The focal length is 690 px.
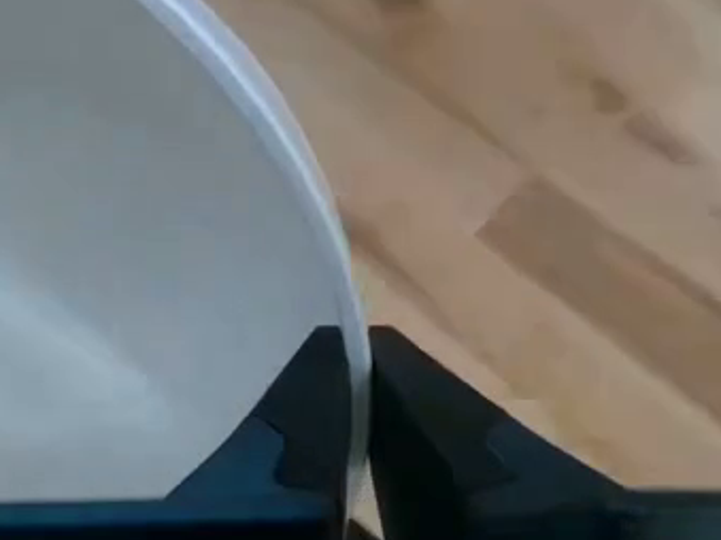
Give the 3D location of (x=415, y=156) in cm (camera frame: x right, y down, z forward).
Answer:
(2.5, -5.4, 32.9)

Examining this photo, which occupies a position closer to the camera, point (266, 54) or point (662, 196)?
point (662, 196)

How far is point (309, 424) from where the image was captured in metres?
0.07

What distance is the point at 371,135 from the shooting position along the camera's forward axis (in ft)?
1.08

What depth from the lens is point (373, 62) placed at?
31.7cm

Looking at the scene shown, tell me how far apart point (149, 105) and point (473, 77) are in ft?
0.71

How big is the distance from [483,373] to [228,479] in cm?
31.0

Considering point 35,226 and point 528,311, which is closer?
point 35,226

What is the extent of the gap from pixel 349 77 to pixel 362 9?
0.102 feet

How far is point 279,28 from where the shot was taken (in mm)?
323

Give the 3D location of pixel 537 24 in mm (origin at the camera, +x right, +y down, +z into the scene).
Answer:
(73, -103, 293)

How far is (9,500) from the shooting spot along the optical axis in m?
0.15

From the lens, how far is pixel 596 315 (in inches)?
13.16

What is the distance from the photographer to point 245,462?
6.5cm

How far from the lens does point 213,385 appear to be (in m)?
0.14

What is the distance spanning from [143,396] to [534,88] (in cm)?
22.4

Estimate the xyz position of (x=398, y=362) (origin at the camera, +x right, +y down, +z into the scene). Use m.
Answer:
(0.005, 0.012, 0.092)

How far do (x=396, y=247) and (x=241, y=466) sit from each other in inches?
11.33

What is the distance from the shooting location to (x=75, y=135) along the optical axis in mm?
127

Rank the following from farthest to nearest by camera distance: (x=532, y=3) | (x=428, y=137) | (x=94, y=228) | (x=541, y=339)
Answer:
(x=541, y=339) → (x=428, y=137) → (x=532, y=3) → (x=94, y=228)

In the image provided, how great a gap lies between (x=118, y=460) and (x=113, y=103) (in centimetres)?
7.8

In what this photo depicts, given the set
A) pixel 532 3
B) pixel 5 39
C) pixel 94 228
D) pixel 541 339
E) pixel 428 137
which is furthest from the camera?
pixel 541 339

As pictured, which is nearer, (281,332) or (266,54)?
(281,332)
